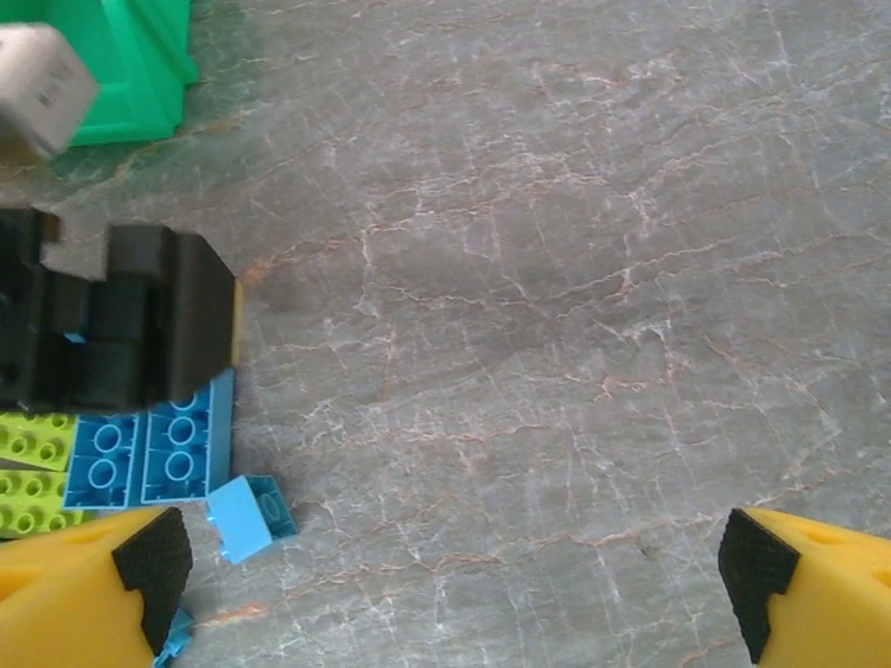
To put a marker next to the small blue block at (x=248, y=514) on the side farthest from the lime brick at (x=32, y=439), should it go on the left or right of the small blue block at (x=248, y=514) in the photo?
right

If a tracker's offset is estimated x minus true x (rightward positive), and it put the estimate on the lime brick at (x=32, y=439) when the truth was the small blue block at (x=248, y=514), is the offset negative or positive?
negative

